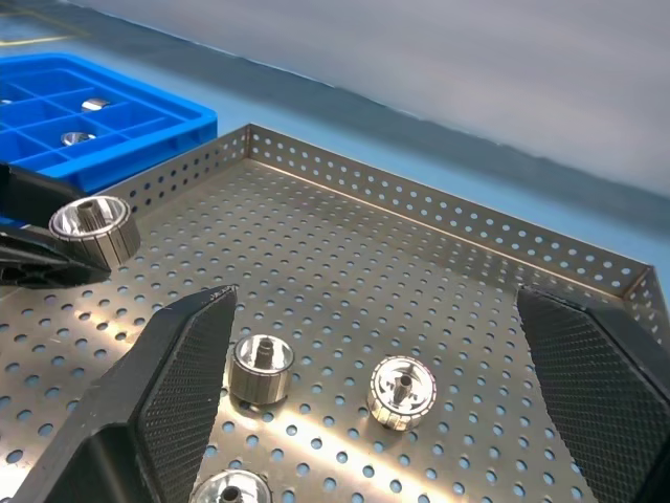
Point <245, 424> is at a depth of 22 centimeters.
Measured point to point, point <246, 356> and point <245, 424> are 4 centimeters apart.
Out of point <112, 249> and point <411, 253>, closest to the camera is point <112, 249>.
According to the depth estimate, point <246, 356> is 23 centimeters from the camera.
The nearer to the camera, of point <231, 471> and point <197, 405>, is point <197, 405>.
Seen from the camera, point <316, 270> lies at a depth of 33 centimeters.
